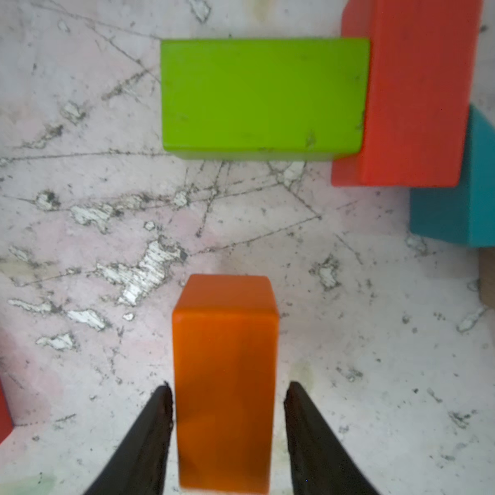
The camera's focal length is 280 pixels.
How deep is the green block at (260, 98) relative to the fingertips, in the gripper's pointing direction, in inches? 1.1
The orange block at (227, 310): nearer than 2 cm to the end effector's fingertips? no
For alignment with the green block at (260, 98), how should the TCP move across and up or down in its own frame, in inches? right: 0.4 / up: 3.4
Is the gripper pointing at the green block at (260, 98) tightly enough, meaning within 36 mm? no
